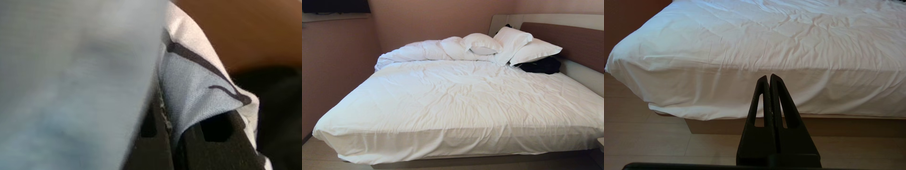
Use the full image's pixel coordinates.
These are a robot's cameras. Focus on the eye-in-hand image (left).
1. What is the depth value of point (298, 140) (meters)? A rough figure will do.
Point (298, 140) sits about 0.79 meters away.
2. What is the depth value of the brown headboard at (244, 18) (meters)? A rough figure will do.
The brown headboard at (244, 18) sits about 0.77 meters away.
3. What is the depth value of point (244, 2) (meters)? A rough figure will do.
Point (244, 2) sits about 0.74 meters away.
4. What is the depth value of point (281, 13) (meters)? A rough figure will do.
Point (281, 13) sits about 0.77 meters away.
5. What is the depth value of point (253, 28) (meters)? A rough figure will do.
Point (253, 28) sits about 0.79 meters away.
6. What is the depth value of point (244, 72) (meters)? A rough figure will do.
Point (244, 72) sits about 0.87 meters away.
